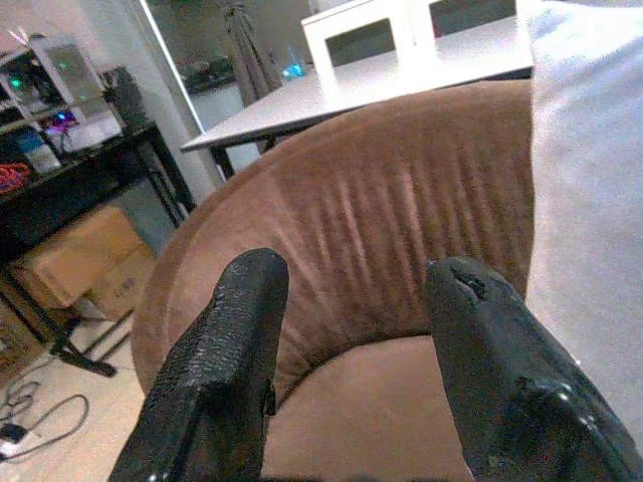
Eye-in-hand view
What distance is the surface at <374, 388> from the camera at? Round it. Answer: Around 0.61 meters.
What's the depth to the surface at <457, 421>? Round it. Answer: Around 0.08 meters.
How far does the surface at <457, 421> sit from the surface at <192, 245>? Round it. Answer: About 0.59 meters apart.
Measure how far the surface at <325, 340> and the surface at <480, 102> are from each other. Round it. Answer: Around 0.45 meters, point to point.
